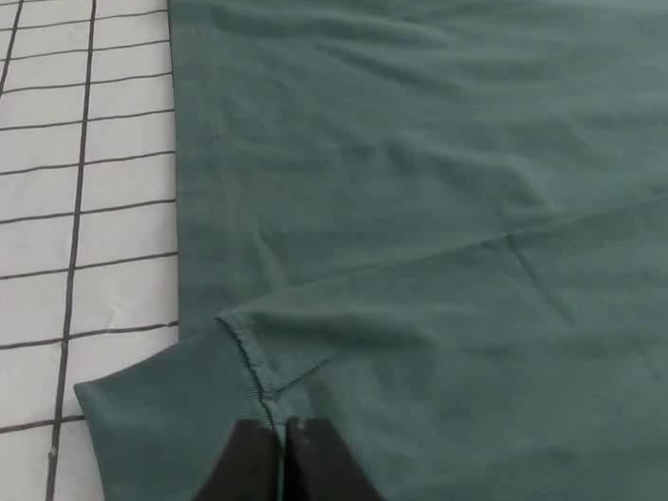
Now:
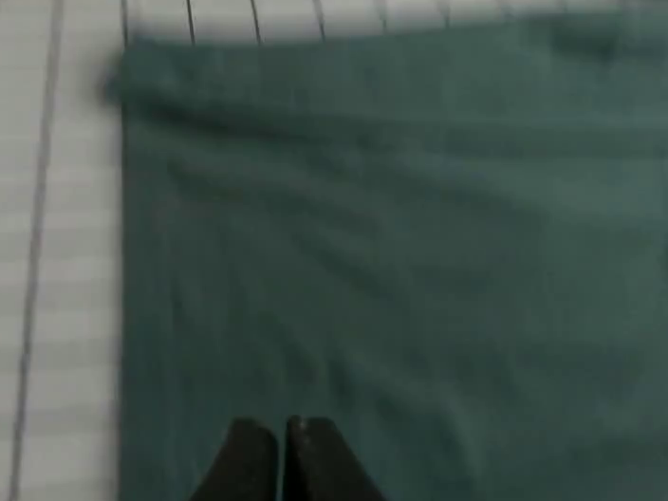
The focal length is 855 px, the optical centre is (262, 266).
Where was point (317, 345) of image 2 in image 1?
[372, 140]
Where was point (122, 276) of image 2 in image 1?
[177, 119]
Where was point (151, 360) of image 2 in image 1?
[206, 162]
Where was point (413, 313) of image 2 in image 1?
[468, 111]
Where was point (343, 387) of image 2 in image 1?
[402, 162]
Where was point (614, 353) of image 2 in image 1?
out of view
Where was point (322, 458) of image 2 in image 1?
on the gripper
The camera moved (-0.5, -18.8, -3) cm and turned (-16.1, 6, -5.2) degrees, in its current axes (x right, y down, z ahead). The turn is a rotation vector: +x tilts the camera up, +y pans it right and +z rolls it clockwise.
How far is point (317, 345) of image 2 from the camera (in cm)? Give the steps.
In image 1: (372, 140)
Lens distortion: small
With the camera's turn undone = (372, 140) rotated by (16.1, -6, 5.2) degrees = (310, -113)
Disparity in y = -113 - 345 = -458 px
Pixels from centre = -113 - 266 = -379 px
Depth = (focal length * move down - pixels from centre * move ahead) / disparity = (855 * (-18.8) - (-379) * (-3)) / (-458) = (-16074 - 1137) / (-458) = -17211 / (-458) = 37.6 cm
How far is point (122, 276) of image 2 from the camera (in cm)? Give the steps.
In image 1: (177, 119)
Lens distortion: small
With the camera's turn undone = (177, 119) rotated by (16.1, -6, 5.2) degrees = (99, -166)
Disparity in y = -166 - 276 = -442 px
Pixels from centre = -166 - 266 = -432 px
Depth = (focal length * move down - pixels from centre * move ahead) / disparity = (855 * (-18.8) - (-432) * (-3)) / (-442) = (-16074 - 1296) / (-442) = -17370 / (-442) = 39.3 cm
